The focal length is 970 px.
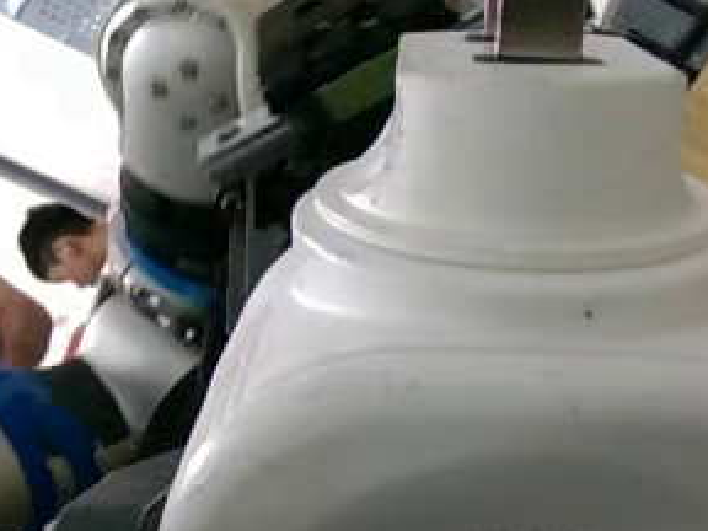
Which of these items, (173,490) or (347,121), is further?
(347,121)

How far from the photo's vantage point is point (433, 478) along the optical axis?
0.211ft

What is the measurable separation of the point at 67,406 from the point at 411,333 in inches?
10.99

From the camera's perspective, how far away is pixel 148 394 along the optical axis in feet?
1.078

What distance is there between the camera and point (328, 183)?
0.285ft

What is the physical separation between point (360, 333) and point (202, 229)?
233 mm

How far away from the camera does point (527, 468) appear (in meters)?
0.064

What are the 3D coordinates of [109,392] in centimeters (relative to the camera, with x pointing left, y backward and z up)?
(8.4, -33.2, -4.4)

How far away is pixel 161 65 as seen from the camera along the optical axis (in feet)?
0.898

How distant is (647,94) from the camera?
0.069 meters

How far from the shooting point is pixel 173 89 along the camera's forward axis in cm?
27.6

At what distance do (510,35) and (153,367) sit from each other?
268 mm

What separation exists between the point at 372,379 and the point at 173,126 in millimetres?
227

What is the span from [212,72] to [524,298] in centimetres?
22.1

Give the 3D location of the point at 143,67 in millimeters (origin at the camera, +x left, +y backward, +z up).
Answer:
(58, -275, 54)

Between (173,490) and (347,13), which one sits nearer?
(173,490)

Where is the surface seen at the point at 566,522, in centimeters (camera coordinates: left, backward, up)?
(-1.5, -6.6, -1.8)

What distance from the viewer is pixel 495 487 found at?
6.4 centimetres

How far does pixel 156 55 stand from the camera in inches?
10.75
